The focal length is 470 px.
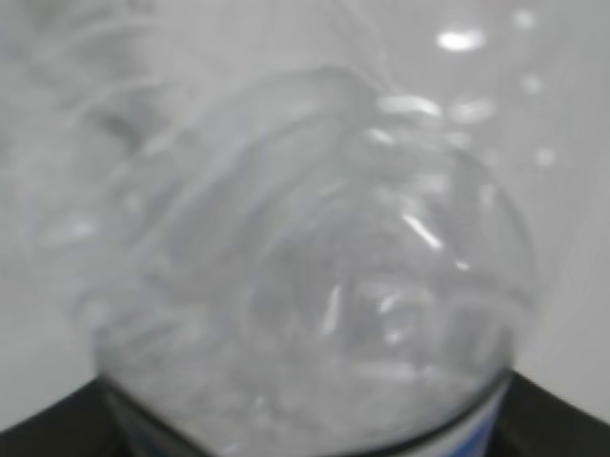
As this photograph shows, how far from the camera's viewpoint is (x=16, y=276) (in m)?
0.242

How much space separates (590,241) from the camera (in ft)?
1.046

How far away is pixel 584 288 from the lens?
1.055ft

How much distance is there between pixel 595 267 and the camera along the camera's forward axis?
0.321m

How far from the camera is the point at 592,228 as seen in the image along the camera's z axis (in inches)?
12.52

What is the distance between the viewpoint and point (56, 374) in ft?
0.784

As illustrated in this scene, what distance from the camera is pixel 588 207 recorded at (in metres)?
0.316

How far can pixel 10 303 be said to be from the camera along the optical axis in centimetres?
23.6
